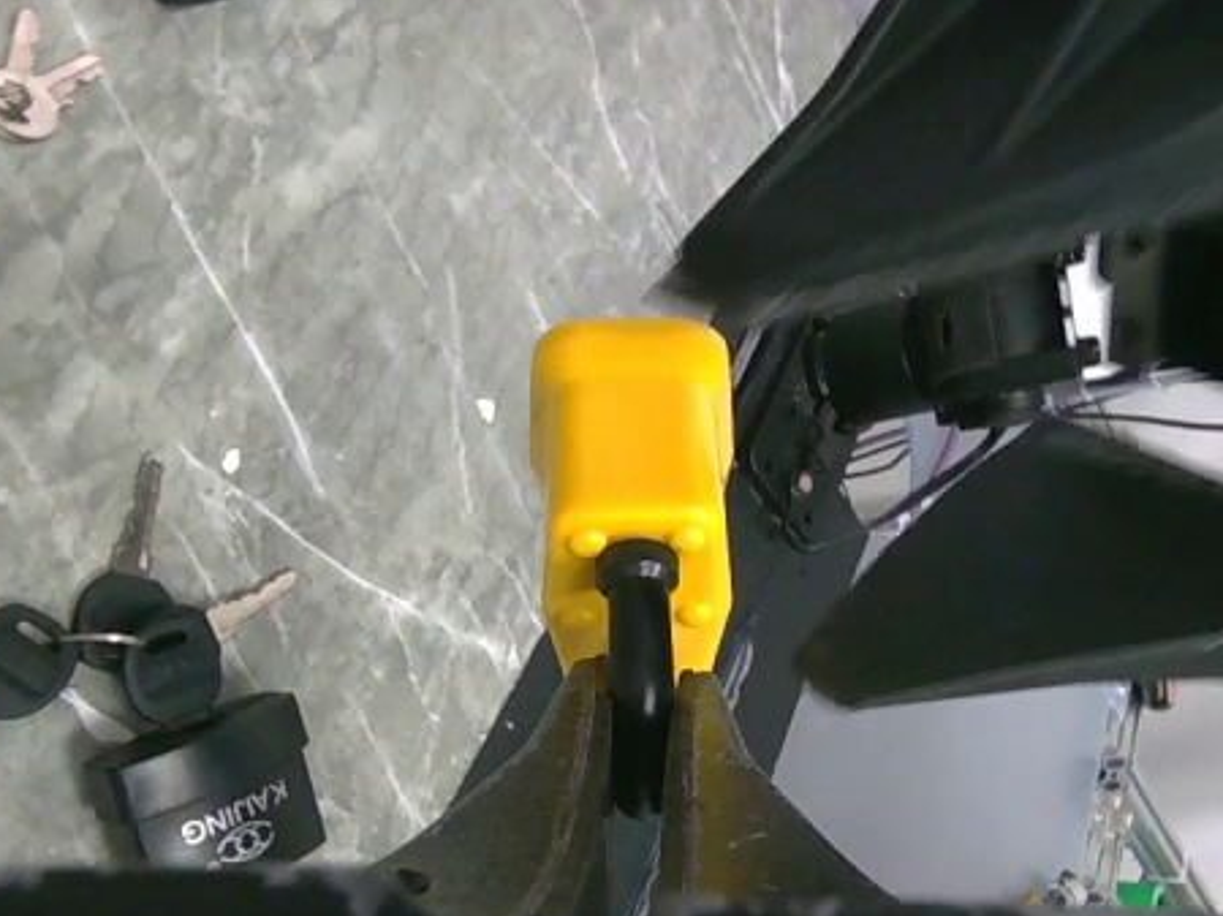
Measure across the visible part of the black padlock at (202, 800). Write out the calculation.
Physical size: about 5.3 cm
Opposite edges: (116, 829), (306, 766)
Size in the image = sqrt((306 - 116)^2 + (829 - 766)^2) = 200 px
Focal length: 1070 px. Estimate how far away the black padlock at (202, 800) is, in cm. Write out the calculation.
Depth = focal length * physical size / size in the image = 1070 * 5.3 / 200 = 28.4 cm
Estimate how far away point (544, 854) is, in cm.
8.2
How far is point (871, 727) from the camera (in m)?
0.597
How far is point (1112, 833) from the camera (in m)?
0.869
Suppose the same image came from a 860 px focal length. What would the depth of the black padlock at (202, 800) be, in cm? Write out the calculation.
Depth = focal length * physical size / size in the image = 860 * 5.3 / 200 = 22.8 cm
